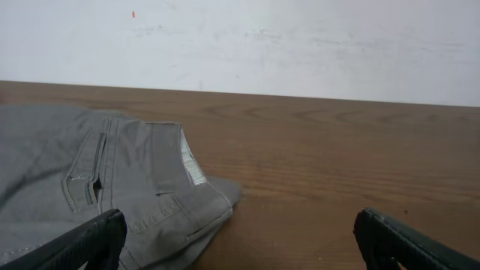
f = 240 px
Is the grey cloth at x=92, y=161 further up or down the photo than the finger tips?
Up.

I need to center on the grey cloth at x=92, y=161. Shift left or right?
Left.

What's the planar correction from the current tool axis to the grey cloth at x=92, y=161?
Left 6.7 inches, then down 3.0 inches.

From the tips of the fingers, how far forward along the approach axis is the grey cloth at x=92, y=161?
6.4 inches.

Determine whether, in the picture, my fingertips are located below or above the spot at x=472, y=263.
Above.

